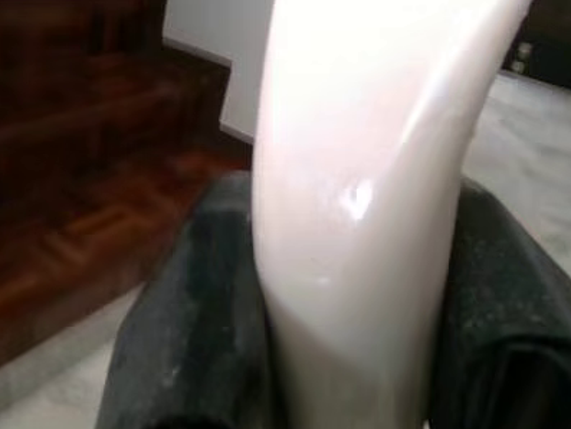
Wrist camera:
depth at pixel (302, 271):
62 millimetres
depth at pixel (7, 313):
865 millimetres
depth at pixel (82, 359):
1052 millimetres
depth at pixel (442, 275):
63 millimetres
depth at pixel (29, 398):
956 millimetres
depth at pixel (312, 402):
68 millimetres
